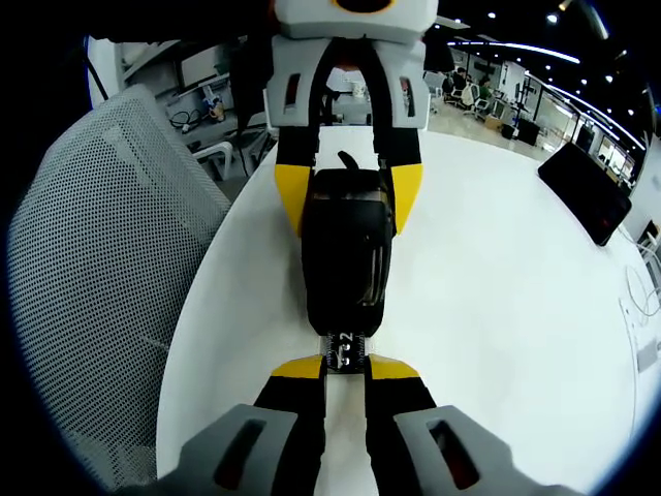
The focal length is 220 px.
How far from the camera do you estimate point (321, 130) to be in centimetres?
39.0

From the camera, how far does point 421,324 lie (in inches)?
5.49

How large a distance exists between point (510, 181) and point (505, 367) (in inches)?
12.55

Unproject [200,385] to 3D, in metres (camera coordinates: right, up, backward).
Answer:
(-0.096, -0.092, -0.110)

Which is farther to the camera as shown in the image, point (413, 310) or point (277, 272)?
point (277, 272)

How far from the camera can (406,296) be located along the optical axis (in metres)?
0.155

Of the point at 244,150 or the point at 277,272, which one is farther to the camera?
the point at 244,150

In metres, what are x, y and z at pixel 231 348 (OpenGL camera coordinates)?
(-0.075, -0.066, -0.130)

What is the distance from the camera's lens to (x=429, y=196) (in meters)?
0.234

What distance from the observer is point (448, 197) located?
0.234m

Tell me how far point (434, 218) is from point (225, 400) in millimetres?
241

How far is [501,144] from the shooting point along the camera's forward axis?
7.984 ft

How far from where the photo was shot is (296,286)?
0.536 feet

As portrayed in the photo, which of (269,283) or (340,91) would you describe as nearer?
(269,283)

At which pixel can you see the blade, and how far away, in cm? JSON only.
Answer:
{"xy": [343, 350], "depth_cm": 11.6}

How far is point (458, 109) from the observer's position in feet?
11.580

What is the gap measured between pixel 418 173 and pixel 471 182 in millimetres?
206

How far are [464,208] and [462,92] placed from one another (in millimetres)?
5039
